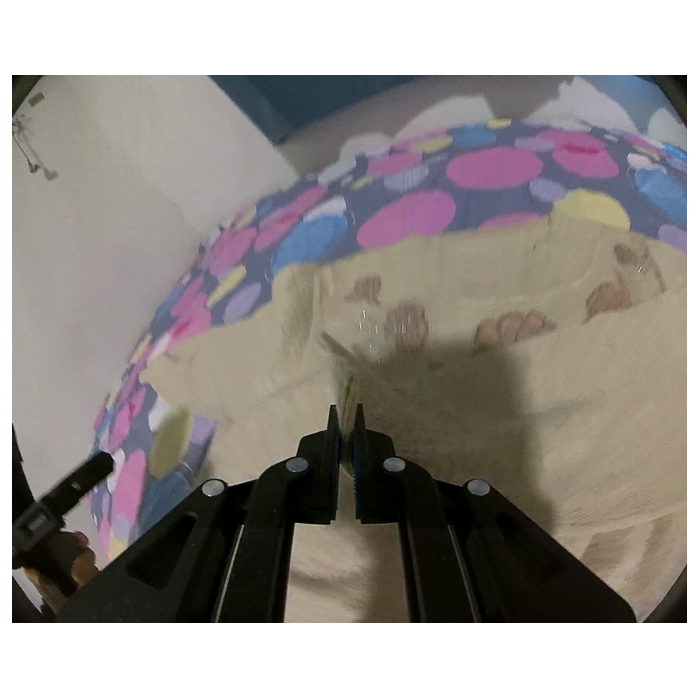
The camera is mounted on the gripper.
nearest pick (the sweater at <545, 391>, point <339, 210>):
The sweater at <545, 391>
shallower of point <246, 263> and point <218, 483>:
Point <218, 483>
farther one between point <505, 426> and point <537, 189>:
Point <537, 189>
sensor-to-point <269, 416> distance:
204 millimeters
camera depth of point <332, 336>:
229 millimeters
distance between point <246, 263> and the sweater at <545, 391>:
506 millimeters
